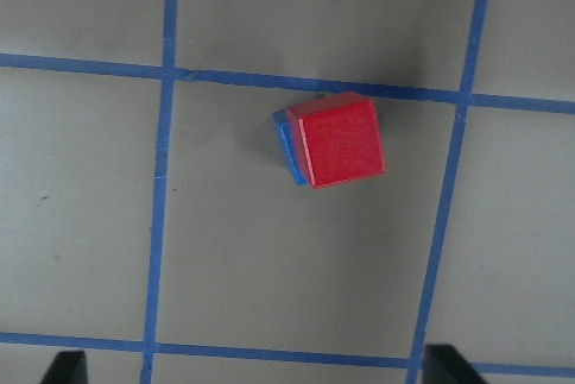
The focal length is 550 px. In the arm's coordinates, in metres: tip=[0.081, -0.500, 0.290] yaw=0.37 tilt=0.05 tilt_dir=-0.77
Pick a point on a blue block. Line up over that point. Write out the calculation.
Blue block: at (282, 143)
Going straight down, the gripper lands at: (217, 174)
Error right in the picture ~ 0.047 m
Error up in the picture ~ 0.030 m
Picture right, in the arm's axes = (cos(yaw), sin(yaw)) = (cos(0.37), sin(0.37)) = (0.932, 0.362)
Picture up, in the arm's axes = (-sin(yaw), cos(yaw)) = (-0.362, 0.932)
Move = error right * picture right + error up * picture up = 0.047 * (0.932, 0.362) + 0.030 * (-0.362, 0.932) = (0.033, 0.045) m
Goal = tip + move = (0.081, -0.500) + (0.033, 0.045) = (0.114, -0.455) m
Distance to move = sqrt(0.033**2 + 0.045**2) = 0.056 m
Already lined up (within 0.02 m)? 0.056 >= 0.02, so no
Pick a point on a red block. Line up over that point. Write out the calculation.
Red block: at (340, 140)
Going straight down, the gripper lands at: (217, 174)
Error right in the picture ~ 0.076 m
Error up in the picture ~ 0.037 m
Picture right, in the arm's axes = (cos(yaw), sin(yaw)) = (cos(0.37), sin(0.37)) = (0.932, 0.362)
Picture up, in the arm's axes = (-sin(yaw), cos(yaw)) = (-0.362, 0.932)
Move = error right * picture right + error up * picture up = 0.076 * (0.932, 0.362) + 0.037 * (-0.362, 0.932) = (0.057, 0.062) m
Goal = tip + move = (0.081, -0.500) + (0.057, 0.062) = (0.138, -0.438) m
Distance to move = sqrt(0.057**2 + 0.062**2) = 0.084 m
Already lined up (within 0.02 m)? 0.084 >= 0.02, so no
